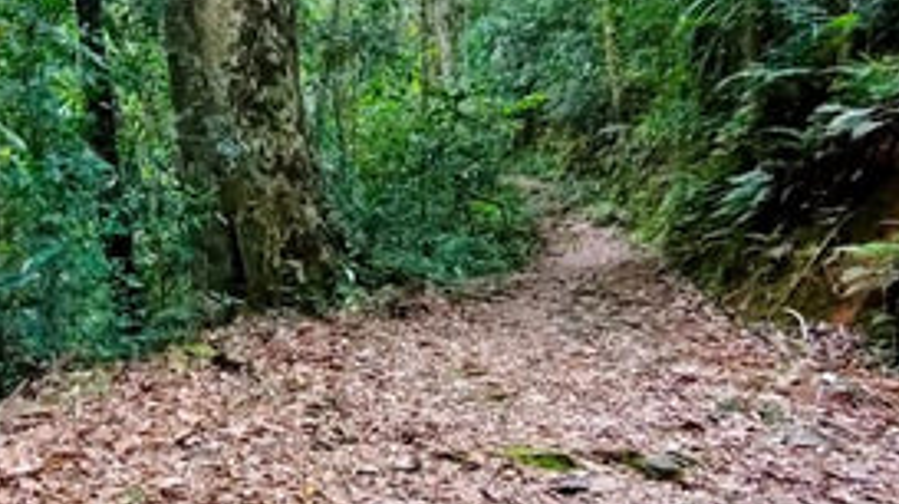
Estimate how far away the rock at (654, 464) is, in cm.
302.1
